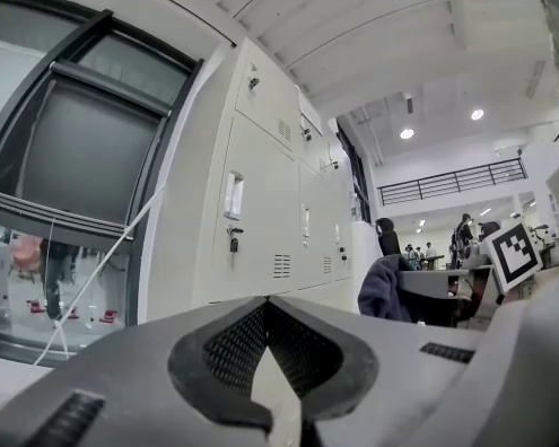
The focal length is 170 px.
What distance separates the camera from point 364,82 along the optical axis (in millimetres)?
1366

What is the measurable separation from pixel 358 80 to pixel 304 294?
2.103m

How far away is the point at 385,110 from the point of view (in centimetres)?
394.8

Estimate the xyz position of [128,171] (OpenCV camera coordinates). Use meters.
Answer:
(-0.859, -0.287, 0.732)

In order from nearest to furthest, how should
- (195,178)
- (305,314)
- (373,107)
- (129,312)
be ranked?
(305,314) → (195,178) → (129,312) → (373,107)

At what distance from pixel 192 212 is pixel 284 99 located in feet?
1.876

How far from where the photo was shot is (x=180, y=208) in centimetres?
39.1

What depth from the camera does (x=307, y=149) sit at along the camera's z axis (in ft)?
2.191

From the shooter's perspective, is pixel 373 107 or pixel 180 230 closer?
pixel 180 230

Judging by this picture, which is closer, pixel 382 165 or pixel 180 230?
pixel 180 230

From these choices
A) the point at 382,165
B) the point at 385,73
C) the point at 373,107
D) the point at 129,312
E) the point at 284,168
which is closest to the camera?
the point at 284,168

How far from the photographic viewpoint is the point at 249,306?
0.094 metres

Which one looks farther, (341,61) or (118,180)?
(341,61)

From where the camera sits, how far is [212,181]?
0.315m

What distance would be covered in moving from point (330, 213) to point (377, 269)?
0.568m

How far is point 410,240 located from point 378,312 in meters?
7.837

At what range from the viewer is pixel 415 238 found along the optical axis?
5946 millimetres

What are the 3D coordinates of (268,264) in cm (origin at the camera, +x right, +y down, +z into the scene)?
(-2.7, 10.2, 41.4)

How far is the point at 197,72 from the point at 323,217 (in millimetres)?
1510

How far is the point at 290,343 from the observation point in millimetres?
82

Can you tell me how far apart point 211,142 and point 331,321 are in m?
0.390

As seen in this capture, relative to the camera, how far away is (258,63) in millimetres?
481

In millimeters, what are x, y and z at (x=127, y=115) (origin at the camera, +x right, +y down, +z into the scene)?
(-939, -657, 698)
